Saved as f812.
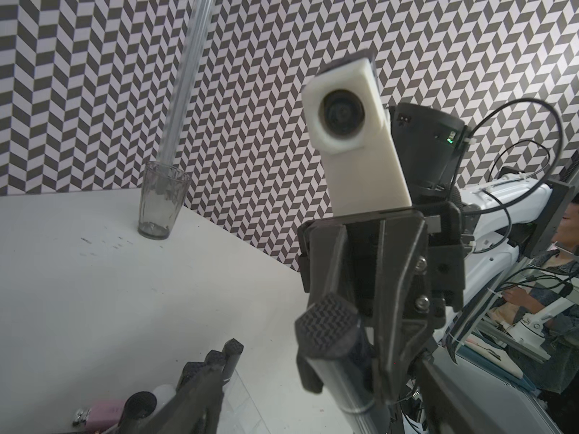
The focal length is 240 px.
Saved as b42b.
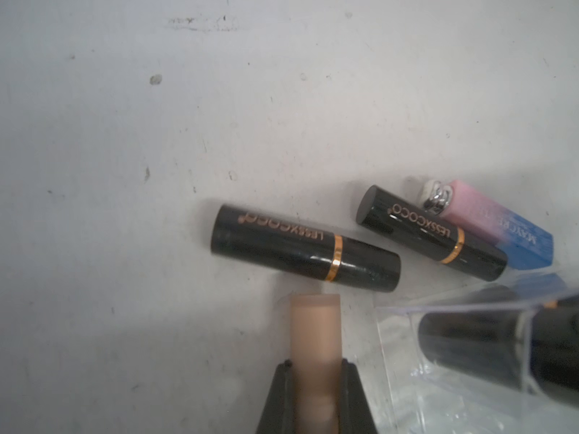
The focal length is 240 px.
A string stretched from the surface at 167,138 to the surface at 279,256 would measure 7.4 centimeters.
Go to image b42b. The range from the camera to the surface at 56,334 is 9.2 centimeters.
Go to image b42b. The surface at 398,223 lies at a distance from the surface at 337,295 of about 4.7 centimeters.
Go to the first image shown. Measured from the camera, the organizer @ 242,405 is 31.0 centimeters away.
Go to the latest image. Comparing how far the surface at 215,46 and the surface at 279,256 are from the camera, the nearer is the surface at 279,256.
